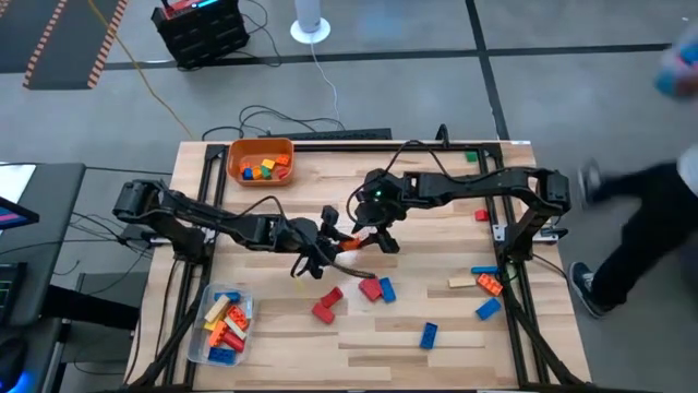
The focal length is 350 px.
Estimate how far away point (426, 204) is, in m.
0.760
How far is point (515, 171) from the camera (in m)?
0.679
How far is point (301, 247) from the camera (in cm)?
80.6
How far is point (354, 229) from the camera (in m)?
0.929
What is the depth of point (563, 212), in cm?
67.8
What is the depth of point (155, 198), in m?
0.729
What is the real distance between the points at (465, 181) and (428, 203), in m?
0.090
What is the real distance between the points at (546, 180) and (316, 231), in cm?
51.0
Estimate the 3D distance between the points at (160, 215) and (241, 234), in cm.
15.8
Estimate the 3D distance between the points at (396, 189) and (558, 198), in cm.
32.0
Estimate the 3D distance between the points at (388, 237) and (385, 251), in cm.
3.8
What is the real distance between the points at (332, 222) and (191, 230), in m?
0.375
